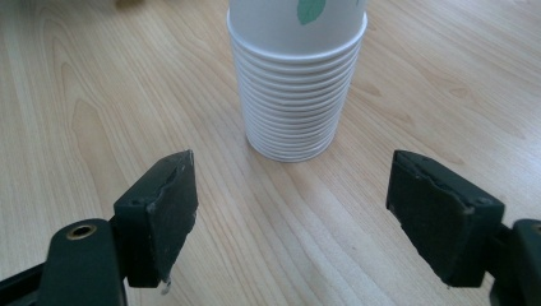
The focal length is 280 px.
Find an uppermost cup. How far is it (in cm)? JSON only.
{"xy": [295, 29], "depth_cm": 11.7}
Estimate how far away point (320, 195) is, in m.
0.193
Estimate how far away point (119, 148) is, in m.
0.219
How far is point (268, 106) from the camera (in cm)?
15.9
